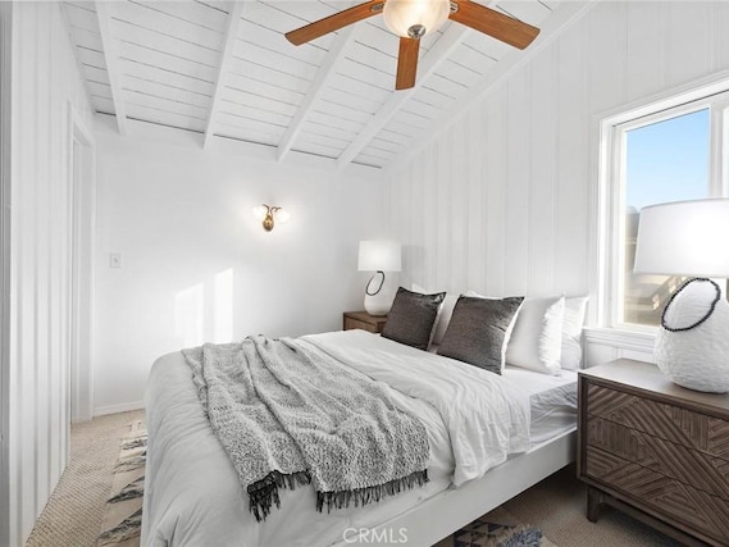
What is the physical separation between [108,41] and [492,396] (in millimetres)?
2792

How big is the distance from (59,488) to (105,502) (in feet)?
1.17

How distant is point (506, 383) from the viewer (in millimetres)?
1796

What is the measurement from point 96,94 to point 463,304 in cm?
300

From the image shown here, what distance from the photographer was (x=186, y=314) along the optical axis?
3.32m

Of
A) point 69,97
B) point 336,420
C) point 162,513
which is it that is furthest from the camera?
point 69,97

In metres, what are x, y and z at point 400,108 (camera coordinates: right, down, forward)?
(0.31, -1.42, 3.19)

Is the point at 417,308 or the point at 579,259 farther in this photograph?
the point at 417,308

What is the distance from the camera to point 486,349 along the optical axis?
212 cm

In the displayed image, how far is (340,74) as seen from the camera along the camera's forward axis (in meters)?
2.73

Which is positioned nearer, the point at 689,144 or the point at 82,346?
the point at 689,144

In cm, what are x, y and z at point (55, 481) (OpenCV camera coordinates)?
(-169, 114, 210)

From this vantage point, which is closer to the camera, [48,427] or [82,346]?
[48,427]

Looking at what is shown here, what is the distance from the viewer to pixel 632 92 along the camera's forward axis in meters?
2.09

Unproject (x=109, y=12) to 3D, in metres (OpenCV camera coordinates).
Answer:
(-1.37, -1.41, 2.06)

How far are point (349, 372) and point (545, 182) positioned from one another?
6.03 ft

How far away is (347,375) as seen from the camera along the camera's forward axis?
187 cm

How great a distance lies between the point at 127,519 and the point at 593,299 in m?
2.78

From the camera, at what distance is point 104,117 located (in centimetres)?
296

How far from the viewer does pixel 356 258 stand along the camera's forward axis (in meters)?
4.18

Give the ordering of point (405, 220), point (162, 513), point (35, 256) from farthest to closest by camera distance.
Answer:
1. point (405, 220)
2. point (35, 256)
3. point (162, 513)

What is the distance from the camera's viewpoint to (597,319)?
2.25 metres

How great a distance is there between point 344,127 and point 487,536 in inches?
123
